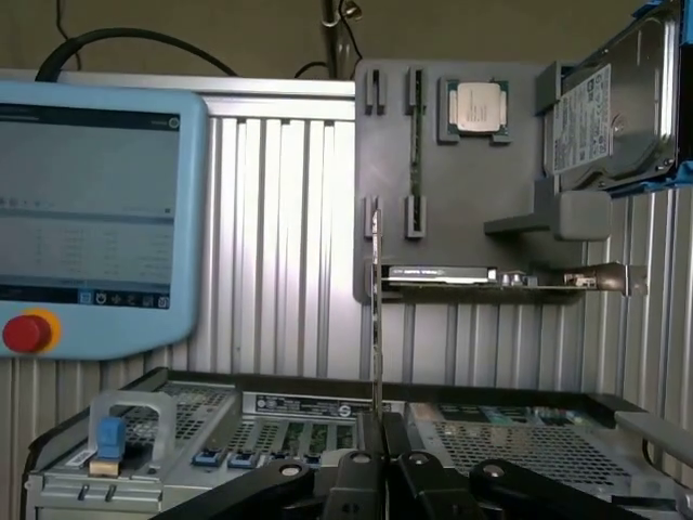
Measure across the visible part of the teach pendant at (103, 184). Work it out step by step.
Real size ~ 22.5 cm
Opposite edges: (103, 87), (103, 359)
Apparent size = 359 - 87 = 272 px
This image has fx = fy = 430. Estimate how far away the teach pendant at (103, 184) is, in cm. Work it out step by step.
Depth = focal length * real size / apparent size = 430 * 22.5 / 272 = 35.6 cm
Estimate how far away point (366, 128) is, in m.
0.38
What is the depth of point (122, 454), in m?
0.23
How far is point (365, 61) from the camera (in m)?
0.38
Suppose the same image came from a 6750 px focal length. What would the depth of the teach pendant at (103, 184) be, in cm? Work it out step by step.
Depth = focal length * real size / apparent size = 6750 * 22.5 / 272 = 558.4 cm
